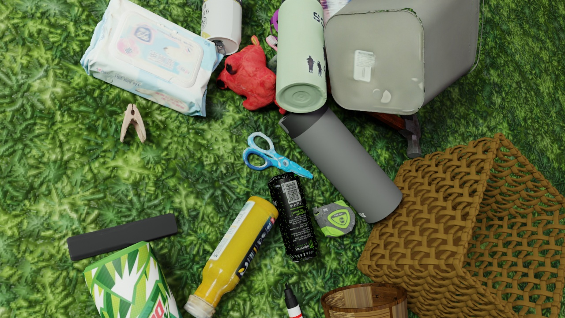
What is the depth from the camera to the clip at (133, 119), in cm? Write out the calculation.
Opposite edges: (129, 103), (142, 142)
Actual size across the line of sight ~ 5.8 cm
Size in pixels = sqrt((142 - 129)**2 + (142 - 103)**2) = 41 px
Focal length ~ 410 px
Depth = focal length * actual size / size in pixels = 410 * 5.8 / 41 = 58.0 cm
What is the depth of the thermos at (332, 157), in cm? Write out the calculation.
Opposite edges: (292, 113), (385, 217)
Actual size across the line of sight ~ 24.1 cm
Size in pixels = sqrt((385 - 292)**2 + (217 - 113)**2) = 140 px
Depth = focal length * actual size / size in pixels = 410 * 24.1 / 140 = 70.6 cm
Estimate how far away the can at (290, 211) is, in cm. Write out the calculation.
Opposite edges: (281, 174), (305, 260)
Actual size across the line of sight ~ 14.2 cm
Size in pixels = sqrt((305 - 281)**2 + (260 - 174)**2) = 89 px
Depth = focal length * actual size / size in pixels = 410 * 14.2 / 89 = 65.4 cm
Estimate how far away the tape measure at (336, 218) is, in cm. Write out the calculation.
Opposite edges: (317, 223), (354, 213)
Actual size across the line of sight ~ 6.6 cm
Size in pixels = sqrt((354 - 317)**2 + (223 - 213)**2) = 38 px
Depth = focal length * actual size / size in pixels = 410 * 6.6 / 38 = 71.2 cm
